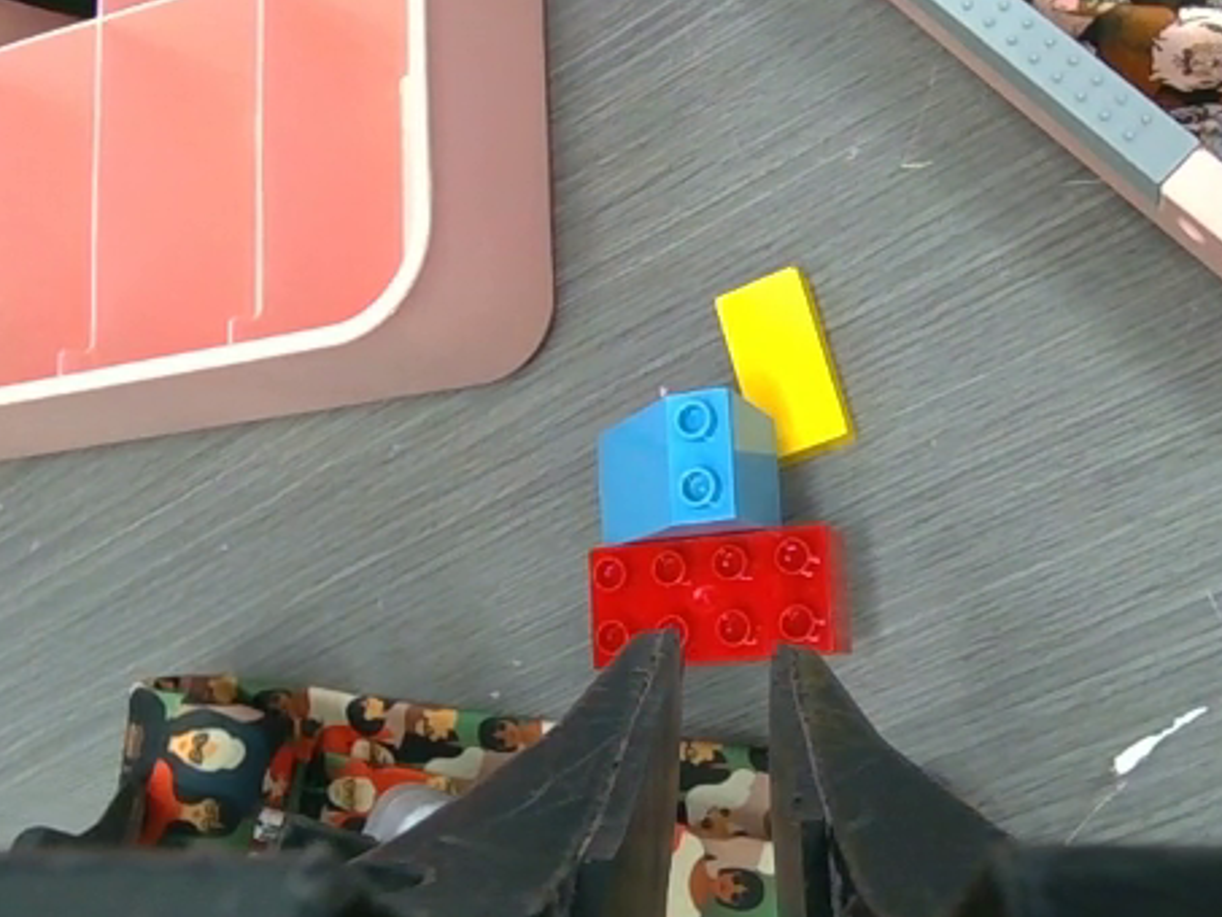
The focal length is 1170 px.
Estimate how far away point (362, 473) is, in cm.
37.6
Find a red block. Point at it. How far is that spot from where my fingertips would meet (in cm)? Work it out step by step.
Where the fingertips would meet: at (716, 672), depth ≈ 14.9 cm
Red block: at (737, 589), depth ≈ 28.7 cm
Forward = object depth − fingertip depth = 28.7 − 14.9 = 13.8 cm
Right of the fingertips ≈ 0.2 cm
Down from the fingertips ≈ -0.5 cm
Distance = √(forward² + right² + down²) = √(13.8² + 0.2² + (-0.5)²) = 13.8 cm
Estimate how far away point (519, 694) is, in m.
0.349
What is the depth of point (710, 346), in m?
0.340
